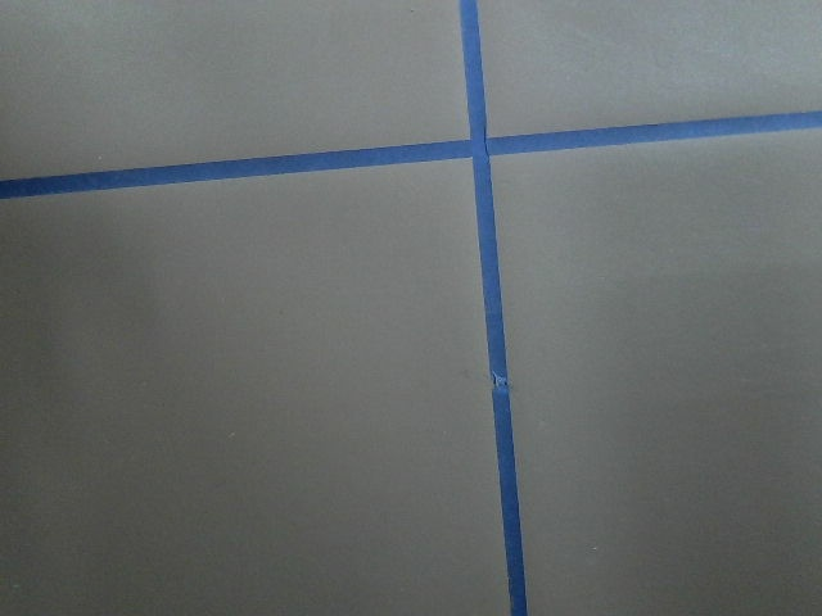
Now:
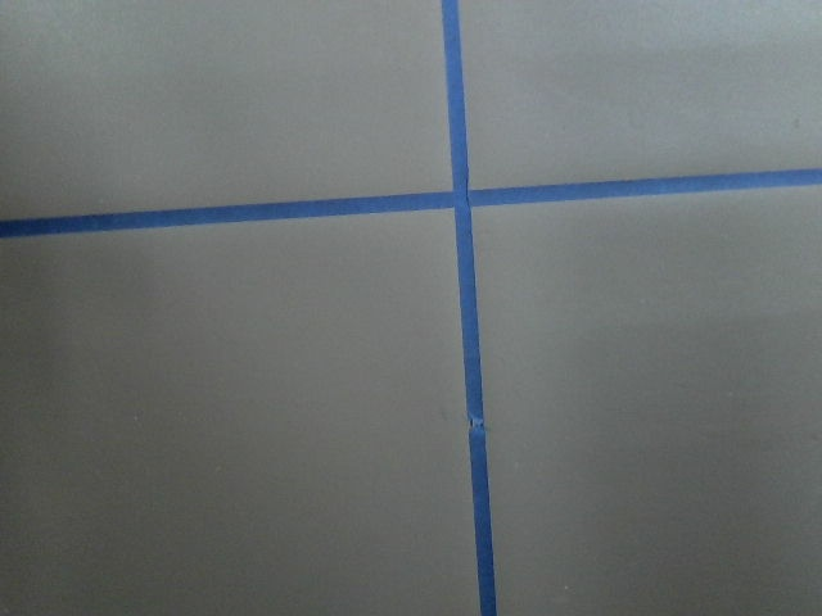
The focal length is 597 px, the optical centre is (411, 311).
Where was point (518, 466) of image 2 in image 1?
[543, 426]
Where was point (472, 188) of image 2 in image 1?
[490, 135]
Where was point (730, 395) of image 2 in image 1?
[761, 347]
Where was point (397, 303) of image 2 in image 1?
[414, 259]
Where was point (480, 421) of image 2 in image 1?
[504, 379]
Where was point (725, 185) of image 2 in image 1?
[754, 127]
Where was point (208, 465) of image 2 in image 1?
[222, 432]
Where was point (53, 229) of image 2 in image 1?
[50, 188]
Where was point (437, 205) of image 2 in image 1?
[454, 155]
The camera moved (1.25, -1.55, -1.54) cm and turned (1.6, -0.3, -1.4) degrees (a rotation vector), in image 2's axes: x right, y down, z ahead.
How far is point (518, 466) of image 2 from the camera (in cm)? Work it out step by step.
Same point in image 1: (543, 426)
Lens distortion: small
With the camera's turn undone = (543, 426) rotated by (-1.6, 0.3, 1.4) degrees = (544, 447)
Parallax in x = 544 - 518 = 26 px
Pixels from centre = 544 - 411 = 133 px
Depth = (focal length * move right - pixels from centre * move ahead) / parallax = (597 * 1.25 - 133 * (-1.54)) / 26 = (746.25 - (-204.82)) / 26 = 951.07 / 26 = 36.6 cm
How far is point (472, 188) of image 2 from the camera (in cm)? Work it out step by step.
Same point in image 1: (490, 135)
Lens distortion: small
With the camera's turn undone = (490, 135) rotated by (-1.6, 0.3, 1.4) degrees = (497, 155)
Parallax in y = 155 - 188 = -33 px
Pixels from centre = 155 - 311 = -156 px
Depth = (focal length * move down - pixels from centre * move ahead) / parallax = (597 * (-1.55) - (-156) * (-1.54)) / (-33) = (-925.35 - 240.24) / (-33) = -1165.59 / (-33) = 35.3 cm
